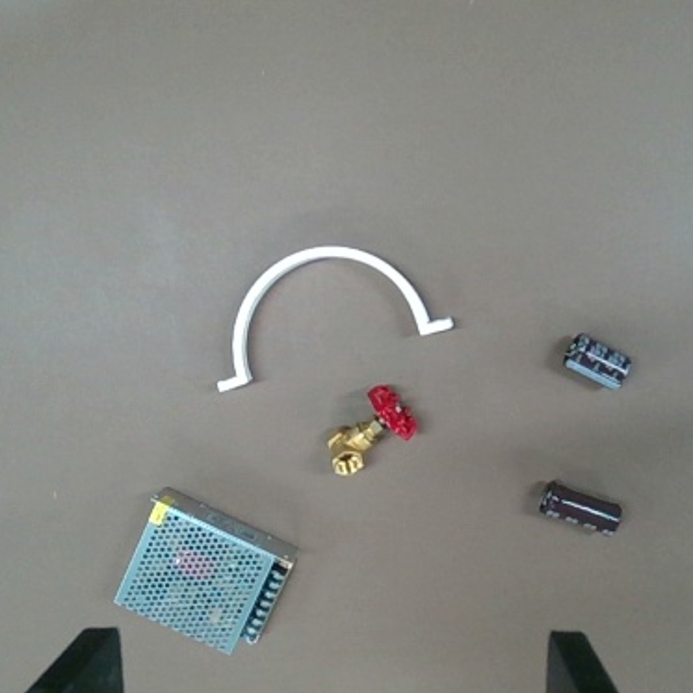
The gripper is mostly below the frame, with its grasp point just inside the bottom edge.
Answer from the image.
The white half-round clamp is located 17.3 in from the end effector's fingertips.
